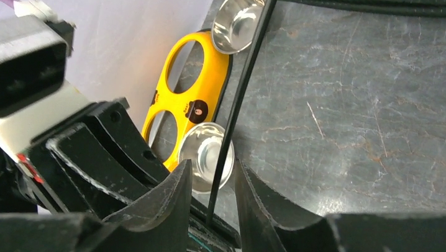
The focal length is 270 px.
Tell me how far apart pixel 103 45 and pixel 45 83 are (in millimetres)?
503

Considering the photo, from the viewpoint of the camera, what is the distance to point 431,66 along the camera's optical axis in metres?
0.350

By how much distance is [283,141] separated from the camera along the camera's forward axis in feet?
1.520

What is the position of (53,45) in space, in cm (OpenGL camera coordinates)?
(-8.6, 4.1, -13.5)

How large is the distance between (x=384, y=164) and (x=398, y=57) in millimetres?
150

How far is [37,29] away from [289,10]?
465 millimetres

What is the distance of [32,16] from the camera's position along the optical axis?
136 millimetres

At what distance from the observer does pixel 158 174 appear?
0.170 m

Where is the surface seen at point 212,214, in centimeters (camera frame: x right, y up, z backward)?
(-0.6, -5.6, -16.5)

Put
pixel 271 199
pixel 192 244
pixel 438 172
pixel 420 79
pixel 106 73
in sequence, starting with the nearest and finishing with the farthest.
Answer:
pixel 271 199 < pixel 192 244 < pixel 438 172 < pixel 420 79 < pixel 106 73

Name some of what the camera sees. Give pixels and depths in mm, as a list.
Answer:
- yellow bowl holder [194,111]: 562 mm

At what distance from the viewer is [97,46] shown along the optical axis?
0.590 m

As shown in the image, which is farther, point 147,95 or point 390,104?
point 147,95

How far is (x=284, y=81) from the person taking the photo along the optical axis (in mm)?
485

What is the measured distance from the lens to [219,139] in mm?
536

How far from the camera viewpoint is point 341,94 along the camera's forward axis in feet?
1.363

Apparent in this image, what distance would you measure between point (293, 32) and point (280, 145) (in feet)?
0.681

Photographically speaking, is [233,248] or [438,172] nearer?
[233,248]
